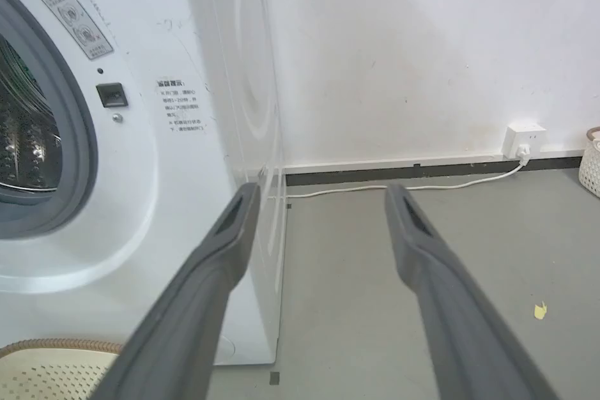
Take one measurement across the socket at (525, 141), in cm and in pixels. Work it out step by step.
Actual size ≈ 10.7 cm
Edge pixels: (504, 141), (544, 141)
Size in the image = 544 - 504 = 40 px
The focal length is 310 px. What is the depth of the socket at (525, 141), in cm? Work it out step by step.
Distance = focal length · actual size / size in the image = 310 · 10.7 / 40 = 82.9 cm
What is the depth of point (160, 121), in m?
0.27
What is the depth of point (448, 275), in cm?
7.6
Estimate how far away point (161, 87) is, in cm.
25.7
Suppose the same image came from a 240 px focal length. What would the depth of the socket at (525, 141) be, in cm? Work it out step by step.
Distance = focal length · actual size / size in the image = 240 · 10.7 / 40 = 64.2 cm
